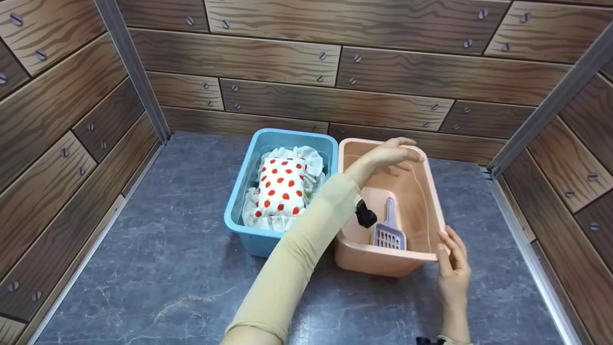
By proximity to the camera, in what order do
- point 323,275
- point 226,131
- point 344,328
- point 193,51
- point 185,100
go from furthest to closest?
1. point 226,131
2. point 185,100
3. point 193,51
4. point 323,275
5. point 344,328

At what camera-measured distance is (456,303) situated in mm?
461

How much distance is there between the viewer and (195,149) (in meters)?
0.903

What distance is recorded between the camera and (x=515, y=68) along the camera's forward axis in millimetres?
683

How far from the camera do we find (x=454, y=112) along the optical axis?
79.1 cm

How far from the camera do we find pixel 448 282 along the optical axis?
1.537 feet

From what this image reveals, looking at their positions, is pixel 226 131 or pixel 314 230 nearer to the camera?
pixel 314 230

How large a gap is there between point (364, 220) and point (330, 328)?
0.912 feet

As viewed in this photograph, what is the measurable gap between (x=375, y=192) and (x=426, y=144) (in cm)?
27.1

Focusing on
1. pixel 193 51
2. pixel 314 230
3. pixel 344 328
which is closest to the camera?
pixel 314 230

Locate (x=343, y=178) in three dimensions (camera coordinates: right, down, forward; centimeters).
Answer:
(8.1, 2.0, 44.8)

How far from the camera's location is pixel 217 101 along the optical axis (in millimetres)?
851

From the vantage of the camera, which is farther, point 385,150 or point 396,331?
point 396,331

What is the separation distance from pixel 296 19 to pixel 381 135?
0.453 metres

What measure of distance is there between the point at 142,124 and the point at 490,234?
1.111 m

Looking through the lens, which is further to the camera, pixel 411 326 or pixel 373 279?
pixel 373 279

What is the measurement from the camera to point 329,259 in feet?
2.137

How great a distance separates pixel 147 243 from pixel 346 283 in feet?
1.687

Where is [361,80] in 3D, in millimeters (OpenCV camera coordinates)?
(184, -247, 743)

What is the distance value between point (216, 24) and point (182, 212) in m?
0.516

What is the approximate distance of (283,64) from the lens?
0.740m

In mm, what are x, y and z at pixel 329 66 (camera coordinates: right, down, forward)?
(90, -280, 727)

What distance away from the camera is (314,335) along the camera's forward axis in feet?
1.815
